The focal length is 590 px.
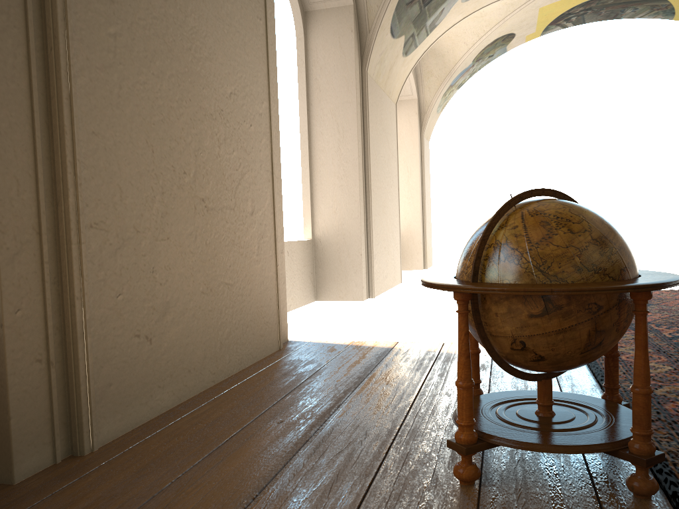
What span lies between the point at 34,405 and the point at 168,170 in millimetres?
1915

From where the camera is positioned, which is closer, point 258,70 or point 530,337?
point 530,337

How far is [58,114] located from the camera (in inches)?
131

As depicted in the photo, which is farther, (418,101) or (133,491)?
(418,101)

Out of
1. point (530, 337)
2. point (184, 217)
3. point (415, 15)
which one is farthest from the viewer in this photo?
point (415, 15)

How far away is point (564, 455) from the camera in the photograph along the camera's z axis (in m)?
3.18

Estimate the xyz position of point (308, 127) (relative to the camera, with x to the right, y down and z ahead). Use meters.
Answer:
(-0.56, -2.52, 10.66)

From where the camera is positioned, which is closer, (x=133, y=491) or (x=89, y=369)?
(x=133, y=491)

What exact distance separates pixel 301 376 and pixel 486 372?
1.61 m

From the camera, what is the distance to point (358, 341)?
6704 mm

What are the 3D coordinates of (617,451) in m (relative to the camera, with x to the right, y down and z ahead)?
(1.28, 0.85, 2.71)

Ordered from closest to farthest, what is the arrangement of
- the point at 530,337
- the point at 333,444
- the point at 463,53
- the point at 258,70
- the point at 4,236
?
1. the point at 530,337
2. the point at 4,236
3. the point at 333,444
4. the point at 258,70
5. the point at 463,53

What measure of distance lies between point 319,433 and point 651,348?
373 centimetres

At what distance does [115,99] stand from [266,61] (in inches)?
108

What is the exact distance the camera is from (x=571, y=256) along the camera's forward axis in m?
2.68

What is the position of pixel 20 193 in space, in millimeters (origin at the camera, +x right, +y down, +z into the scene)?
(-1700, -389, 3131)

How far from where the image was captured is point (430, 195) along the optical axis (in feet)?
64.7

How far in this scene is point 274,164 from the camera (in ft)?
20.8

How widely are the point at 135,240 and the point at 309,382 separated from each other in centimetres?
188

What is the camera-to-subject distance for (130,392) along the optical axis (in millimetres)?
3863

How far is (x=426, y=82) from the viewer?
1771 cm

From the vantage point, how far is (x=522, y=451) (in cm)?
326

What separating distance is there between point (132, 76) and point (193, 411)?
2366 millimetres
